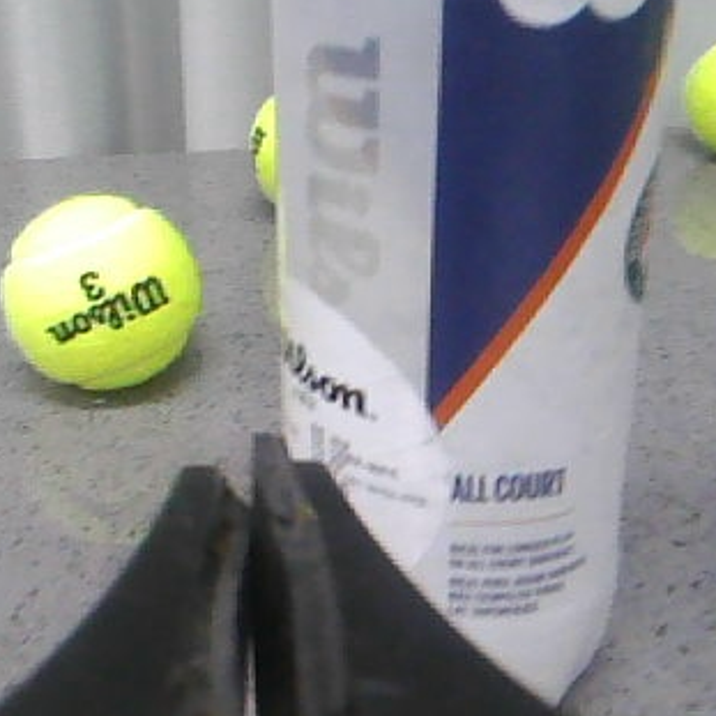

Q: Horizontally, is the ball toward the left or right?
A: left
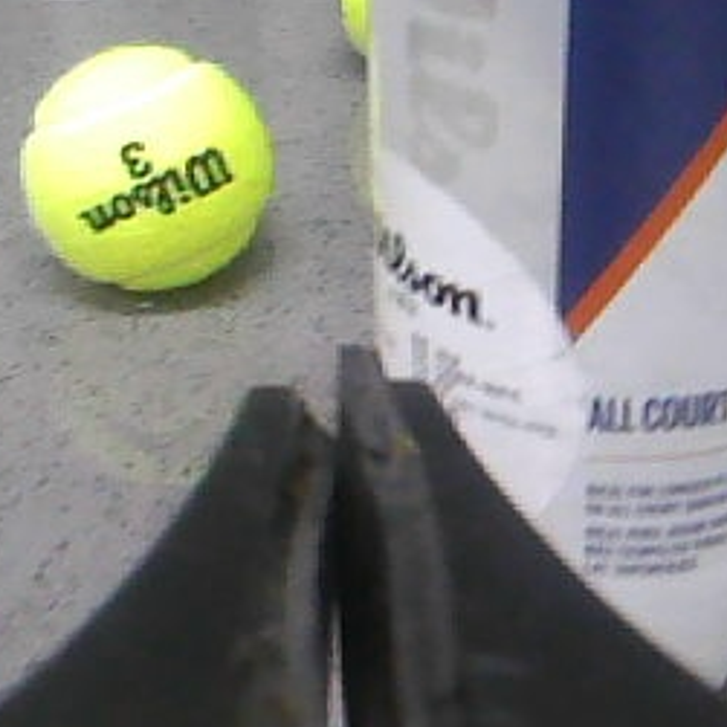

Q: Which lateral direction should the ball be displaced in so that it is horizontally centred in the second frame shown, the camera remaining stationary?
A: right
